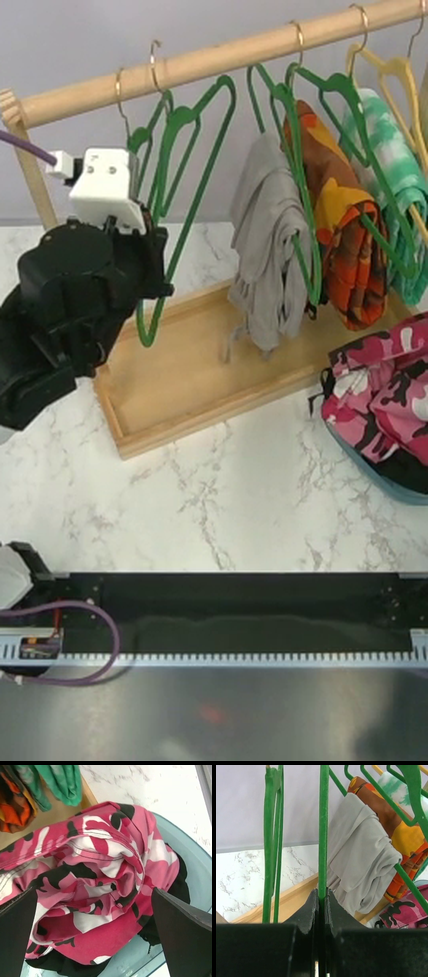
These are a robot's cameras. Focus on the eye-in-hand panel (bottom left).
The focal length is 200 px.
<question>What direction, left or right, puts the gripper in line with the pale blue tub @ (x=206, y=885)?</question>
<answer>right</answer>
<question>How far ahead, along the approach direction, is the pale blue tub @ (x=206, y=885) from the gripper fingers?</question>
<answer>4.1 inches</answer>
